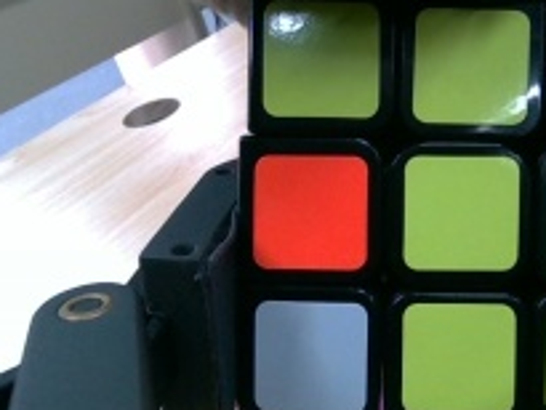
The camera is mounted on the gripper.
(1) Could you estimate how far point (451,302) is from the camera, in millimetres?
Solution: 79 mm
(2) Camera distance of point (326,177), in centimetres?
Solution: 8.1 cm
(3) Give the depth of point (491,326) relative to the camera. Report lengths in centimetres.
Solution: 7.8 cm
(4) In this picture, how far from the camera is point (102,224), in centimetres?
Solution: 38.2 cm
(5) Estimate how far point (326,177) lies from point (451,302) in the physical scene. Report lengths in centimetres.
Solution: 2.5 cm
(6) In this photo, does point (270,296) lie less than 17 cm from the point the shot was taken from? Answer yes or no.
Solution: yes
